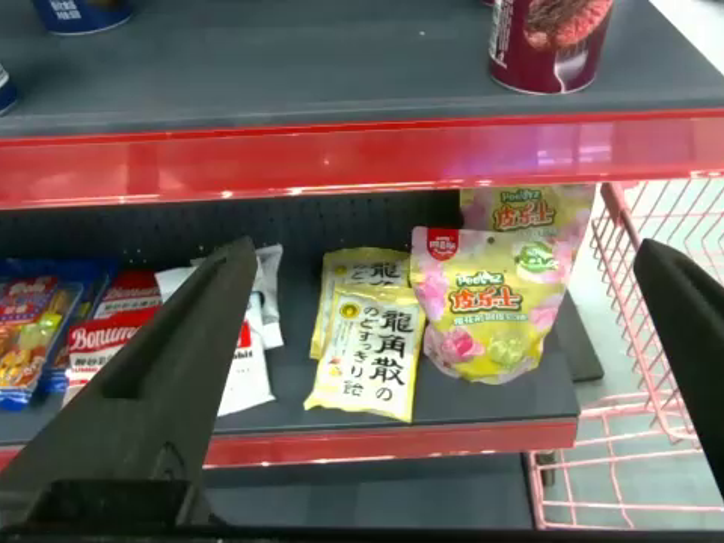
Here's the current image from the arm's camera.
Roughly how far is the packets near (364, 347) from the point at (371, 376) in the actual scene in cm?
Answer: 4.3 cm
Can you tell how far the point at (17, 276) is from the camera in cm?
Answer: 77.0 cm
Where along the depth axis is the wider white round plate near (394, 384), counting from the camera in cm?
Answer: I can't find the wider white round plate in this picture.
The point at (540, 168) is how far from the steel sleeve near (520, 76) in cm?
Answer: I can't see the steel sleeve here.
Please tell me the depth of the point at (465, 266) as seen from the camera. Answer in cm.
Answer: 52.8 cm
